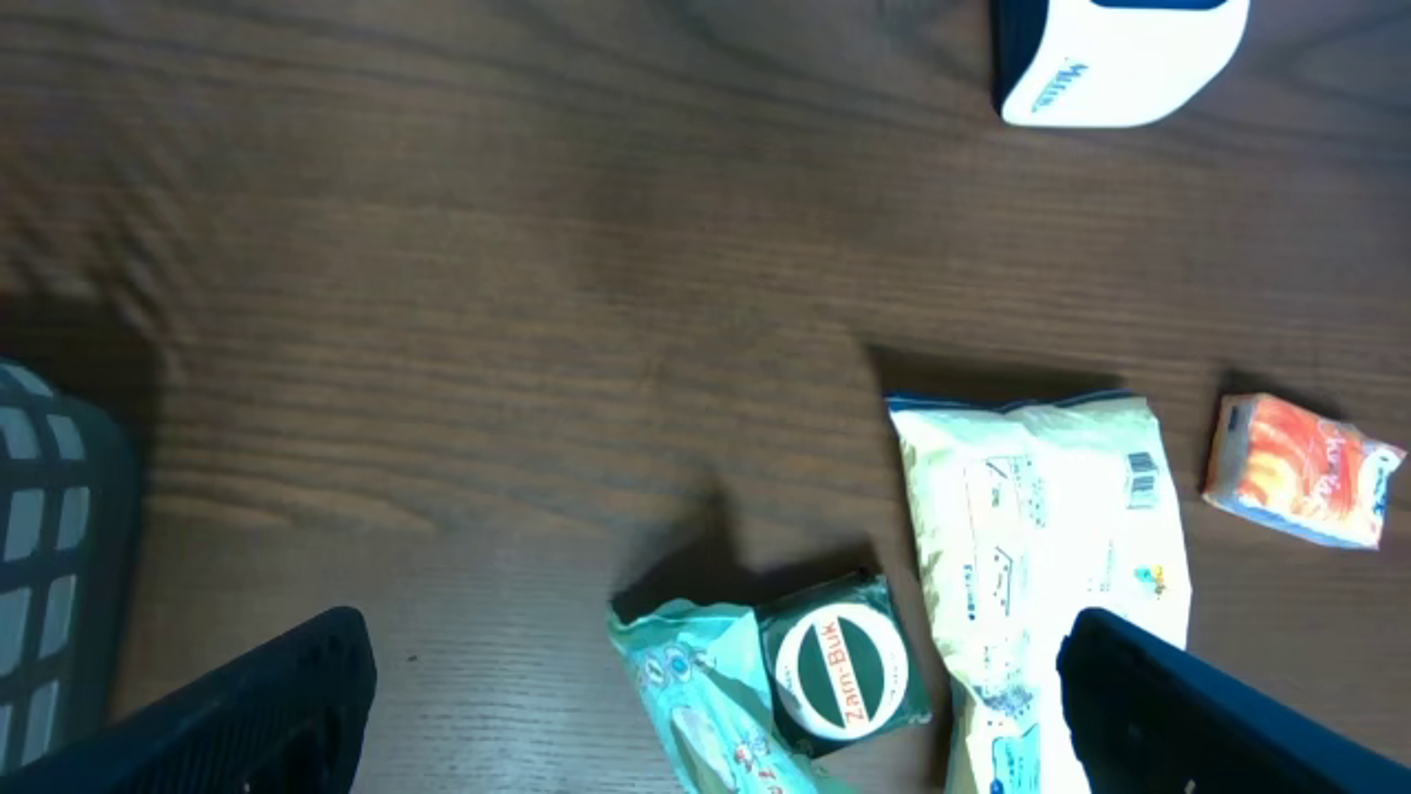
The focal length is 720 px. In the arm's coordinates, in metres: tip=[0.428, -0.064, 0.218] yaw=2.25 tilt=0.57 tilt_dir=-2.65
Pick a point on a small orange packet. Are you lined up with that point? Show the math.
Small orange packet: at (1301, 473)
Spot straight below the gripper: (649, 528)
Gap right in the picture ~ 0.286 m
Gap up in the picture ~ 0.025 m
Picture right, in the arm's axes = (cos(yaw), sin(yaw)) = (cos(2.25), sin(2.25)) = (-0.628, 0.778)
Picture up, in the arm's axes = (-sin(yaw), cos(yaw)) = (-0.778, -0.628)
Move = gap right * picture right + gap up * picture up = 0.286 * (-0.628, 0.778) + 0.025 * (-0.778, -0.628) = (-0.199, 0.207) m
Goal = tip + move = (0.428, -0.064) + (-0.199, 0.207) = (0.229, 0.143) m
Length of the move = sqrt((-0.199)**2 + 0.207**2) = 0.287 m
Lined up (within 0.02 m)? 0.287 >= 0.02, so no
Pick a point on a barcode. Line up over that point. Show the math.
Barcode: at (1138, 462)
Spot straight below the gripper: (649, 528)
Gap right in the picture ~ 0.200 m
Gap up in the picture ~ 0.029 m
Picture right, in the arm's axes = (cos(yaw), sin(yaw)) = (cos(2.25), sin(2.25)) = (-0.628, 0.778)
Picture up, in the arm's axes = (-sin(yaw), cos(yaw)) = (-0.778, -0.628)
Move = gap right * picture right + gap up * picture up = 0.200 * (-0.628, 0.778) + 0.029 * (-0.778, -0.628) = (-0.148, 0.137) m
Goal = tip + move = (0.428, -0.064) + (-0.148, 0.137) = (0.280, 0.073) m
Length of the move = sqrt((-0.148)**2 + 0.137**2) = 0.202 m
Lined up before moving (within 0.02 m)? 0.202 >= 0.02, so no
